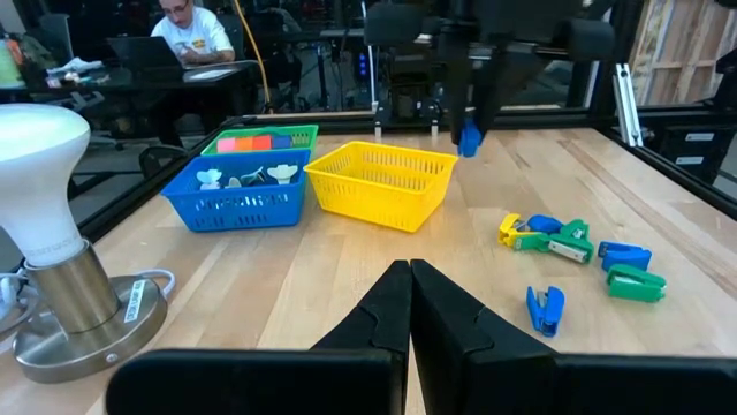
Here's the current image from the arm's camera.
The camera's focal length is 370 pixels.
Input: Width of the blue basket located at (261, 205) please. Measure in mm.
Output: 147 mm
Input: how far is it the green basket located at (303, 133) to the blue basket located at (261, 205)
Measure in mm.
Output: 214 mm
Input: Quick one: the green basket located at (303, 133) or the blue basket located at (261, 205), which is farther out from the camera?
Output: the green basket
